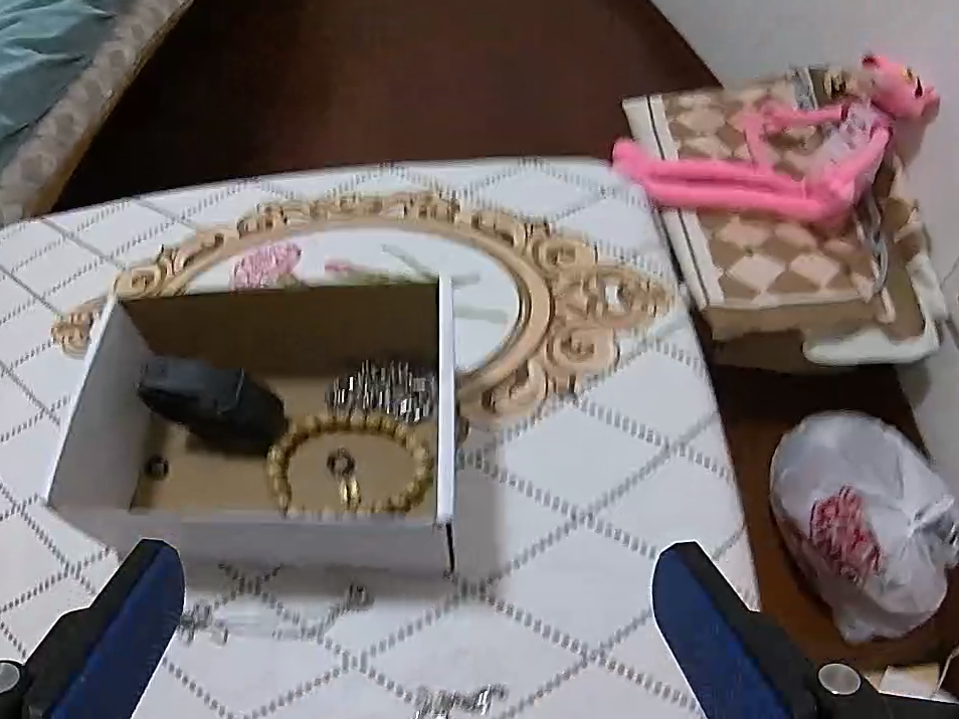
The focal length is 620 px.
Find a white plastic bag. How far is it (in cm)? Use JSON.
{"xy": [865, 528], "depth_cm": 50.1}
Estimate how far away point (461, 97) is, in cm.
130.4
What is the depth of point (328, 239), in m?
0.409
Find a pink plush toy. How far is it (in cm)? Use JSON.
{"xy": [842, 192], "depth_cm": 56.0}
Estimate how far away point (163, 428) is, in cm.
33.2
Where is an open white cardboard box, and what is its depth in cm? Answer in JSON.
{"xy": [322, 548], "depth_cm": 24.9}
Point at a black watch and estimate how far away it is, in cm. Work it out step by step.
Position in the image: (211, 402)
Edge pixels: (147, 362), (277, 439)
Apparent size = √((277 - 147)² + (439 - 362)²) = 151 px
Physical size ≈ 7.7 cm
Depth = focal length × physical size / apparent size = 620 × 7.7 / 151 = 31.6 cm
